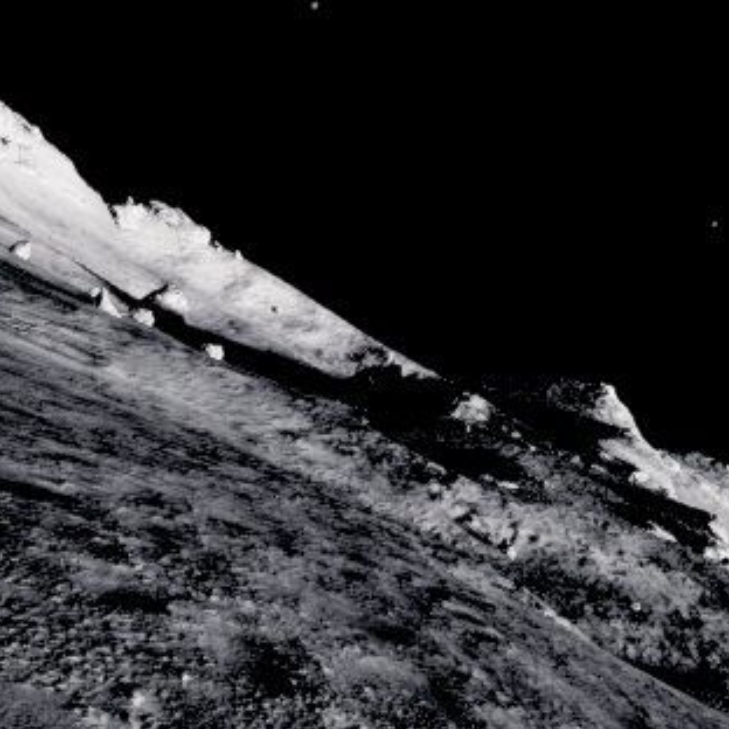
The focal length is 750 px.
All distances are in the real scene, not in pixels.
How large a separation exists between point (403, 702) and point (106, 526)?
9.41 ft

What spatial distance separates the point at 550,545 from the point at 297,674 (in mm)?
28486

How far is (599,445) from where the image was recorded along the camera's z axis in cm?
6535

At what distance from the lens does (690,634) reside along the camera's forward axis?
27576 mm

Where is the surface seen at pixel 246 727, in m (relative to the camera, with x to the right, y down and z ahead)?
(-0.62, 1.89, 3.75)

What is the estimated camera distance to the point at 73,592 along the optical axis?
173 inches

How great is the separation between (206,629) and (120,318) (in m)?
35.8

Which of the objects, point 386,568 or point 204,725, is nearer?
point 204,725

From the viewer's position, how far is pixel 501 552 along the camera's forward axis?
28.2m

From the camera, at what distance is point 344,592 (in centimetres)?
886

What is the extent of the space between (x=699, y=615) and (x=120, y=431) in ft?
87.7

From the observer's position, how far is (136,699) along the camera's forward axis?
3.41 m

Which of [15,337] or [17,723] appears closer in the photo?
[17,723]

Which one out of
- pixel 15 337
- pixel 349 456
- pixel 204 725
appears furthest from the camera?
pixel 349 456

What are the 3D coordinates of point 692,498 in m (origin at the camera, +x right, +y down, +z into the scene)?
(29.11, 12.33, 69.83)

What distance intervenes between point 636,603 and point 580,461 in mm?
35440

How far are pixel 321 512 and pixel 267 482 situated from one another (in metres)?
1.51

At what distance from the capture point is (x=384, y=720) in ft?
16.4

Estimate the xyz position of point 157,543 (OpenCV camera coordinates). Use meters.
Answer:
(-1.91, 1.66, 6.64)

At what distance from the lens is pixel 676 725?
11.8 m

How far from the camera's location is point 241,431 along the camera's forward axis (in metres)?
26.3

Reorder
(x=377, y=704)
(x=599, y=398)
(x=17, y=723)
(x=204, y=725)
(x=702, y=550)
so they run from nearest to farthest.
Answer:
(x=17, y=723) < (x=204, y=725) < (x=377, y=704) < (x=702, y=550) < (x=599, y=398)

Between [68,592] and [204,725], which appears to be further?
[68,592]
